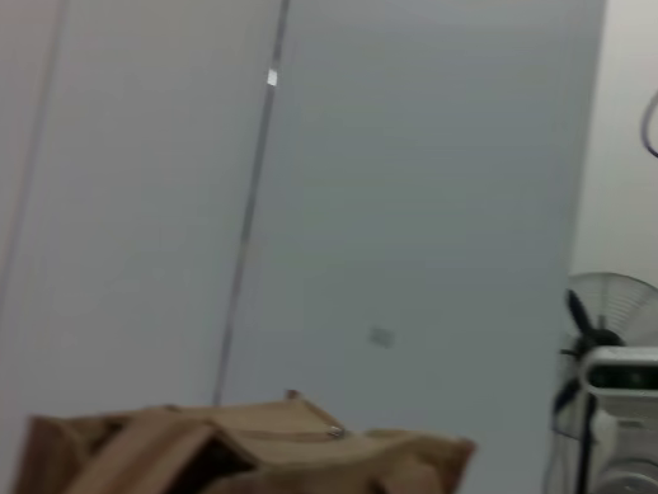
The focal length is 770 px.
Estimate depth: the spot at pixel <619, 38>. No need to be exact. ~2401 mm
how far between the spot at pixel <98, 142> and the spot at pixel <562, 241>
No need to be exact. ~517 mm
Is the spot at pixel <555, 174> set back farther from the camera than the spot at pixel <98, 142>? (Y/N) Y
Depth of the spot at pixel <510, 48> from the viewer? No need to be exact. ~941 mm
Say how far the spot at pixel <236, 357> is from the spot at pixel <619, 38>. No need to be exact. ~1883 mm
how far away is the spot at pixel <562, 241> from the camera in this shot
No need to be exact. ~891 mm
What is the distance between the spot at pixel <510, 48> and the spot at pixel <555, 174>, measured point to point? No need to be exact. ~164 mm
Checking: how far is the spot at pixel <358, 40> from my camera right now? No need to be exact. ~1011 mm
